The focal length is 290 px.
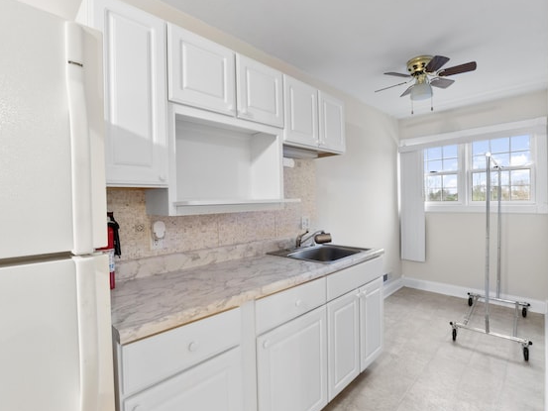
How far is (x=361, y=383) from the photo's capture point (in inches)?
84.0

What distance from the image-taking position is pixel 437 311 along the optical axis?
3.41 m

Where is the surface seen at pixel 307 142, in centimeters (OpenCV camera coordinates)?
(25, -48, 217)

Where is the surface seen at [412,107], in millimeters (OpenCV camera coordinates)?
(1822, -1288, 3789)

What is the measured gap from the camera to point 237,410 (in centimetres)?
127

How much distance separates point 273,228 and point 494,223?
3017mm

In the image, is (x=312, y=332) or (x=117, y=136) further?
(x=312, y=332)

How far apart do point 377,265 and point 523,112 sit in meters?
2.83

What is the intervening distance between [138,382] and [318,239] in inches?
64.9

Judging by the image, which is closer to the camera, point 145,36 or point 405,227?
point 145,36

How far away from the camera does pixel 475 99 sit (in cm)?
355

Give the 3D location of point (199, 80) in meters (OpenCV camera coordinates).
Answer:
(-0.41, -0.68, 1.56)

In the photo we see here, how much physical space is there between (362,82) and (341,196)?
1220mm

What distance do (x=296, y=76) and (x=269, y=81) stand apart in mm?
928

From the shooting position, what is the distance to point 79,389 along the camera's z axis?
0.70 m

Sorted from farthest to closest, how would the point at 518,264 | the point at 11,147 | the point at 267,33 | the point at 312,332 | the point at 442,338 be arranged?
the point at 518,264
the point at 442,338
the point at 267,33
the point at 312,332
the point at 11,147

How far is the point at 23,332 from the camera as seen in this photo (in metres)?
0.63

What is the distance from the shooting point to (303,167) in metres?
2.78

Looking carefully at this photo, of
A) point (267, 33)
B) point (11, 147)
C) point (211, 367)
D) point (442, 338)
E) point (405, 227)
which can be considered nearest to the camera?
point (11, 147)

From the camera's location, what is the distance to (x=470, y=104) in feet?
12.1

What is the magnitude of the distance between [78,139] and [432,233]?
173 inches

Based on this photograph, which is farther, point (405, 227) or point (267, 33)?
point (405, 227)

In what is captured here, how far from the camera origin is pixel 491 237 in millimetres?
3642
